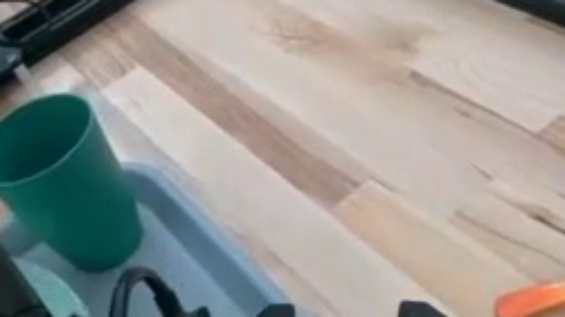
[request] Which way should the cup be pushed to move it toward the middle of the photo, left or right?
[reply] right
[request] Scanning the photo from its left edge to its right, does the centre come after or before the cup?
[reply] after
